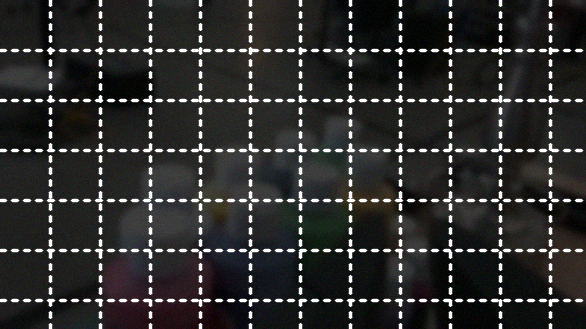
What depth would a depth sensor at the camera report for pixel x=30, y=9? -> 487 centimetres.
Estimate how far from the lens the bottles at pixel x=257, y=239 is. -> 28 centimetres.
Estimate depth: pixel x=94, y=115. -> 299 centimetres.
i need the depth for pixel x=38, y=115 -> 291 centimetres.
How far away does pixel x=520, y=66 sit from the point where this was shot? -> 48 centimetres.
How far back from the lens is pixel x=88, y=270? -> 181 centimetres.
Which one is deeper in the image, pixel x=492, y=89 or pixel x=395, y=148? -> Pixel x=492, y=89.
